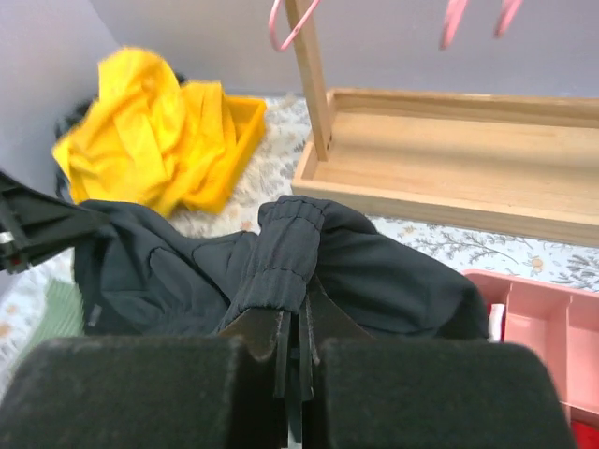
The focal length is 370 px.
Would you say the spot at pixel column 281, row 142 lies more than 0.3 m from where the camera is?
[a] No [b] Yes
[b]
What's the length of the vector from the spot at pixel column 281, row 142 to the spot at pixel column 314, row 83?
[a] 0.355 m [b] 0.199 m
[b]
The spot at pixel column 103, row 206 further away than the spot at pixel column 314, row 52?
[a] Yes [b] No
[b]
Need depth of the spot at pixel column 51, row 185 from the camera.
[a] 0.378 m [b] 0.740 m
[b]
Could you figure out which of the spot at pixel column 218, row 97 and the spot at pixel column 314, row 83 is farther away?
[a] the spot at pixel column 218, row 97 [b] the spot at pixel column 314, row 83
[a]
